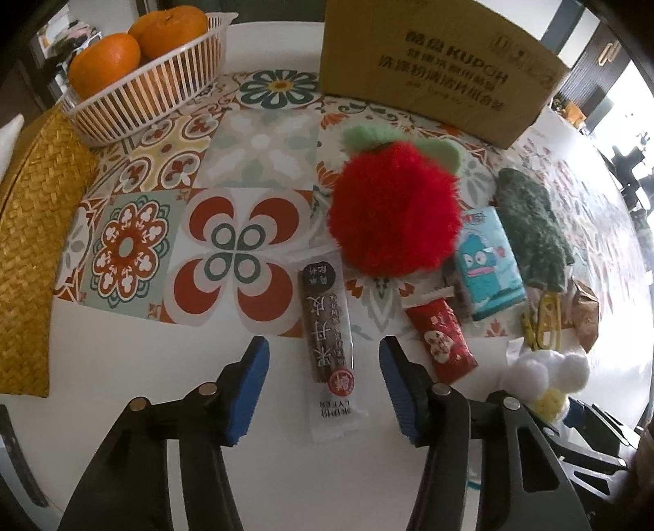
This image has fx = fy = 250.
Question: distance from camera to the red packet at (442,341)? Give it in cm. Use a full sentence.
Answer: The depth of the red packet at (442,341) is 12.7 centimeters.

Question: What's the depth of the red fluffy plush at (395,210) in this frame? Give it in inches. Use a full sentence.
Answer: Relative to the camera, the red fluffy plush at (395,210) sits at a depth of 4.3 inches.

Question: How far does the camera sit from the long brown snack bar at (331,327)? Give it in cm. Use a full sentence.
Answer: The long brown snack bar at (331,327) sits 13.0 centimeters from the camera.

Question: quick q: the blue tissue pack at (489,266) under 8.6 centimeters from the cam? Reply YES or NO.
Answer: NO.

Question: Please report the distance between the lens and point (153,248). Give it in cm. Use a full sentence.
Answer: The range from the camera to point (153,248) is 14.6 centimeters.

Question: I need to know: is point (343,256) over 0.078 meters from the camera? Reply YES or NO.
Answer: YES.

